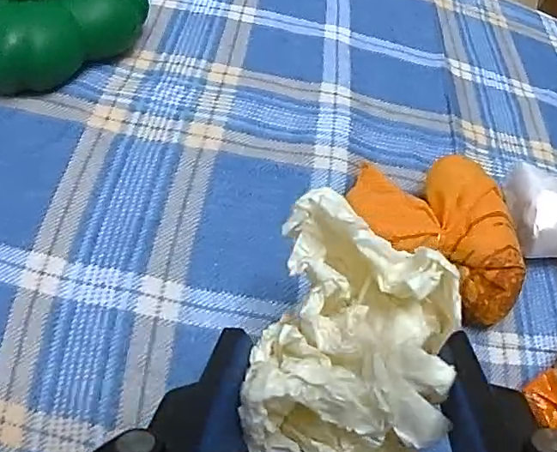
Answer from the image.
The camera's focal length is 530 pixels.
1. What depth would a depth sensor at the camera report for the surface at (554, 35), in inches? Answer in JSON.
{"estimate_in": 12.1}
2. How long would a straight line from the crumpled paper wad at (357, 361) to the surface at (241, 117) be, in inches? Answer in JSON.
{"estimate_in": 4.9}
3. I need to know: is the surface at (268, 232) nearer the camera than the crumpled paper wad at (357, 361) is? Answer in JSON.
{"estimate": false}
